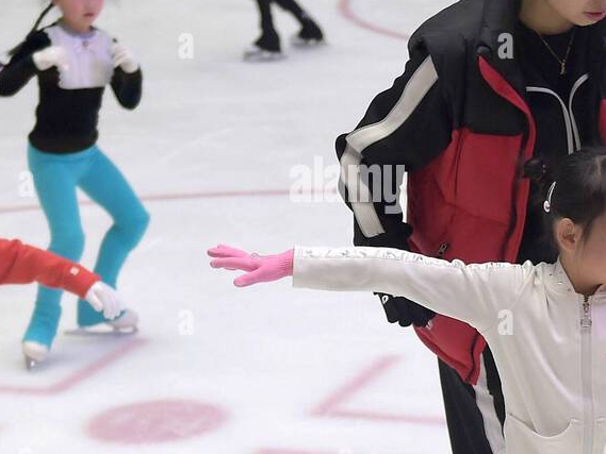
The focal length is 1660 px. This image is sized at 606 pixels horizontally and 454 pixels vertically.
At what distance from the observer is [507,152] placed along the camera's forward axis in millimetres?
3235

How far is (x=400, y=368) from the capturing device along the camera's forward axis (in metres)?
6.04

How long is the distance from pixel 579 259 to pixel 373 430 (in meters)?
2.42

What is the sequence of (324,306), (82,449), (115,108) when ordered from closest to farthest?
(82,449) → (324,306) → (115,108)

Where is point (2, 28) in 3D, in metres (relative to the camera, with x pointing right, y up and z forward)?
(-2.41, 1.60, 13.45)

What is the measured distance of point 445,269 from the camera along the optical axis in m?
3.21

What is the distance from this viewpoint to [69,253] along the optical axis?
637cm

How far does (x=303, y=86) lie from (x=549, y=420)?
25.5 ft

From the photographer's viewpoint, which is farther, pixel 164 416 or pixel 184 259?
pixel 184 259

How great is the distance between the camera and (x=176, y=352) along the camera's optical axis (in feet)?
20.8

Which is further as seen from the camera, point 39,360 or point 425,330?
point 39,360

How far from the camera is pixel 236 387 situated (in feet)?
19.5

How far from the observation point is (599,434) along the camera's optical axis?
325cm

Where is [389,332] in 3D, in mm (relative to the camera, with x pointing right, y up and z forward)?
(333, -407, 6417)

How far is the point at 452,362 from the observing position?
3.50m

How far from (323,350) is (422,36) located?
3101 mm

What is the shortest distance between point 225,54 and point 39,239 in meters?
4.59

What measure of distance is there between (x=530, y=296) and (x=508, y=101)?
0.38m

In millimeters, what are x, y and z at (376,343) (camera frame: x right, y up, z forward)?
(279, -444, 6298)

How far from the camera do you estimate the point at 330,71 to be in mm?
11316

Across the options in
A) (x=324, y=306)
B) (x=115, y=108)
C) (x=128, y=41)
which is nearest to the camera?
(x=324, y=306)

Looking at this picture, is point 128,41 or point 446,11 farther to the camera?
point 128,41

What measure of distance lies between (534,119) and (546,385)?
0.52m
